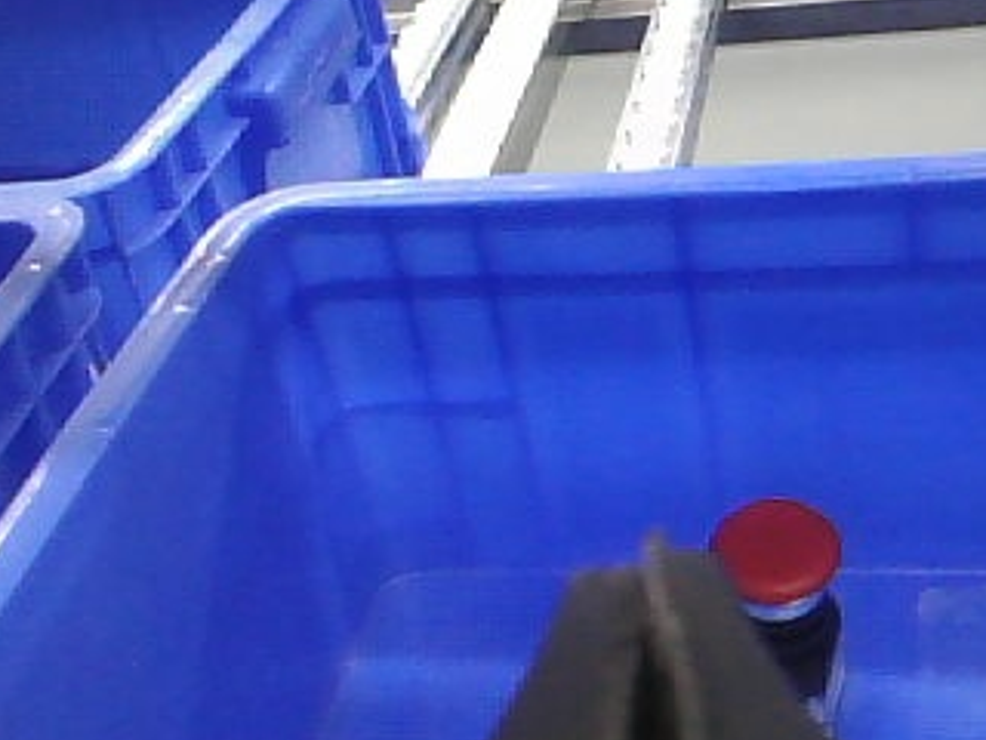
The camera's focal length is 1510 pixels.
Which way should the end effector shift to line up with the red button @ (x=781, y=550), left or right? right
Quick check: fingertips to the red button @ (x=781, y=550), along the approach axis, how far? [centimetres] 28.5 centimetres
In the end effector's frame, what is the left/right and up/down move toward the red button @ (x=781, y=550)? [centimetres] right 4.3 centimetres, down 16.2 centimetres
